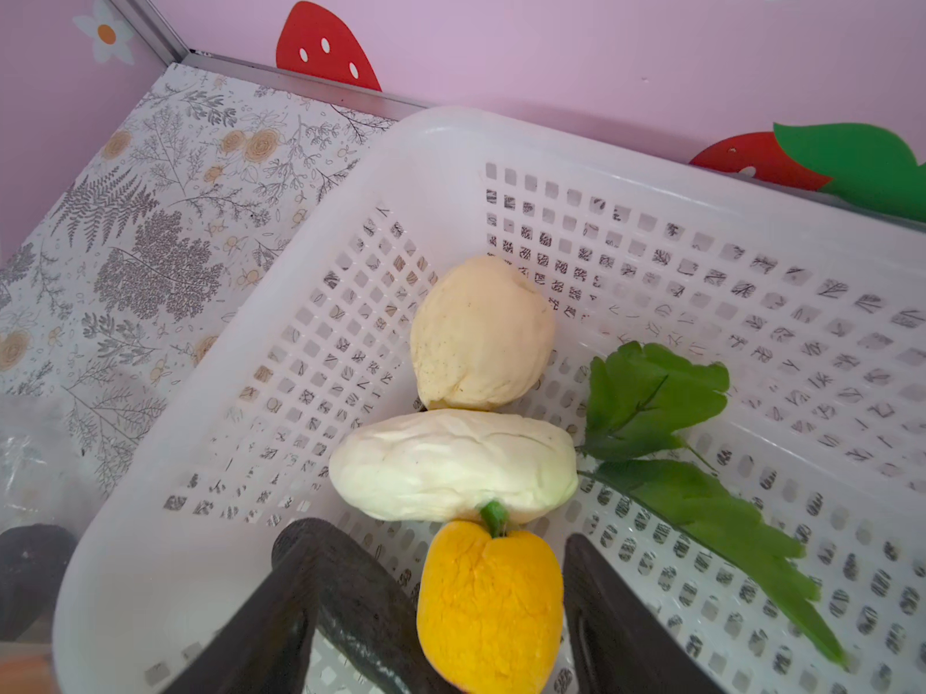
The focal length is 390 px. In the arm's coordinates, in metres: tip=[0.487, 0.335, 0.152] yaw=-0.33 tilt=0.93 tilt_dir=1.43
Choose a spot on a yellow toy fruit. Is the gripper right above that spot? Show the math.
Yellow toy fruit: pixel (492, 586)
Spot straight below the gripper: (483, 546)
Offset right in the picture ~ 0.003 m
Offset up in the picture ~ -0.013 m
Picture right, in the arm's axes = (cos(yaw), sin(yaw)) = (cos(-0.33), sin(-0.33)) = (0.946, -0.324)
Picture up, in the arm's axes = (-sin(yaw), cos(yaw)) = (0.324, 0.946)
Move = offset right * picture right + offset up * picture up = 0.003 * (0.946, -0.324) + (-0.013) * (0.324, 0.946) = (-0.001, -0.013) m
Goal = tip + move = (0.487, 0.335) + (-0.001, -0.013) = (0.486, 0.322) m
Distance to move = sqrt((-0.001)**2 + (-0.013)**2) = 0.013 m
Lined up (within 0.02 m)? 0.013 < 0.02, so yes
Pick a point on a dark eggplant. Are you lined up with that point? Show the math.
Dark eggplant: pixel (365, 613)
Spot straight below the gripper: (483, 546)
Offset right in the picture ~ -0.061 m
Offset up in the picture ~ -0.026 m
Picture right, in the arm's axes = (cos(yaw), sin(yaw)) = (cos(-0.33), sin(-0.33)) = (0.946, -0.324)
Picture up, in the arm's axes = (-sin(yaw), cos(yaw)) = (0.324, 0.946)
Move = offset right * picture right + offset up * picture up = -0.061 * (0.946, -0.324) + (-0.026) * (0.324, 0.946) = (-0.066, -0.005) m
Goal = tip + move = (0.487, 0.335) + (-0.066, -0.005) = (0.421, 0.330) m
Distance to move = sqrt((-0.066)**2 + (-0.005)**2) = 0.066 m
Lined up (within 0.02 m)? 0.066 >= 0.02, so no
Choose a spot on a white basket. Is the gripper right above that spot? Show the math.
White basket: pixel (848, 312)
Spot straight below the gripper: (483, 546)
Offset right in the picture ~ 0.135 m
Offset up in the picture ~ 0.068 m
Picture right, in the arm's axes = (cos(yaw), sin(yaw)) = (cos(-0.33), sin(-0.33)) = (0.946, -0.324)
Picture up, in the arm's axes = (-sin(yaw), cos(yaw)) = (0.324, 0.946)
Move = offset right * picture right + offset up * picture up = 0.135 * (0.946, -0.324) + 0.068 * (0.324, 0.946) = (0.150, 0.021) m
Goal = tip + move = (0.487, 0.335) + (0.150, 0.021) = (0.637, 0.356) m
Distance to move = sqrt(0.150**2 + 0.021**2) = 0.151 m
Lined up (within 0.02 m)? 0.151 >= 0.02, so no
